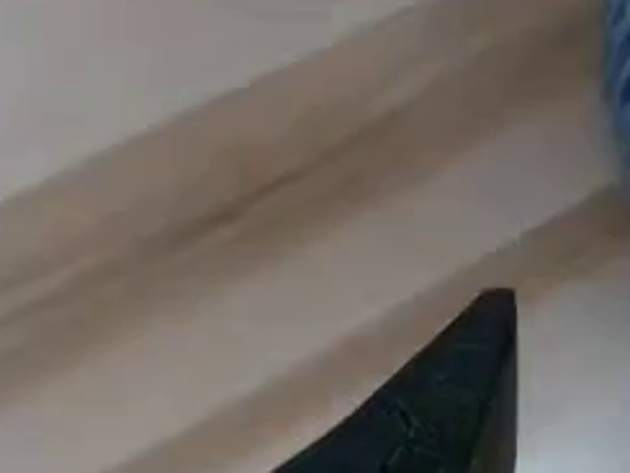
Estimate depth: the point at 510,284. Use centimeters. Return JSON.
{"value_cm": 14.2}
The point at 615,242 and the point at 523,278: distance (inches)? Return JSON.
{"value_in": 0.7}
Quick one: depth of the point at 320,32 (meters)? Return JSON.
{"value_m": 0.141}
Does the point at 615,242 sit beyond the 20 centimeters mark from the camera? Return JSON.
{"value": false}
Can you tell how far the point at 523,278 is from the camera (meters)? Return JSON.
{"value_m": 0.142}
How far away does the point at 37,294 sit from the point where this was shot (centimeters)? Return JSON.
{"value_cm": 14.1}
